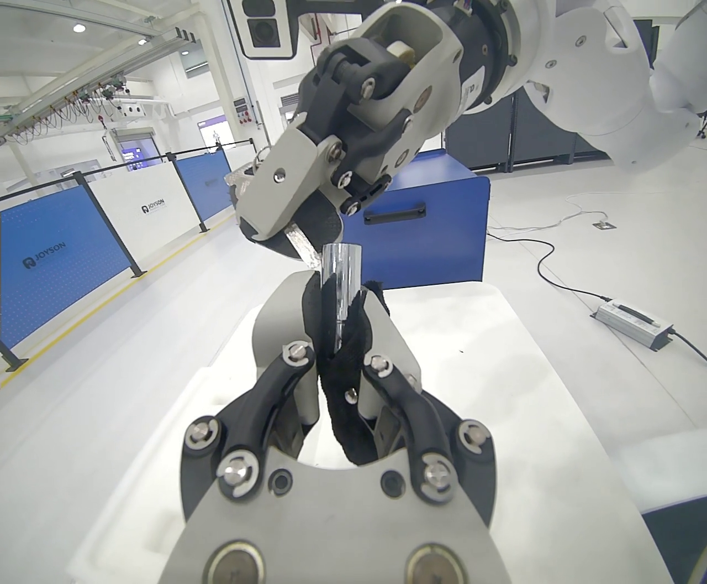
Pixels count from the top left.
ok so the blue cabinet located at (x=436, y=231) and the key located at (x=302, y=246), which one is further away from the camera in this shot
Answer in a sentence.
In terms of distance to the camera, between the blue cabinet located at (x=436, y=231) and the key located at (x=302, y=246) the larger belongs to the blue cabinet.
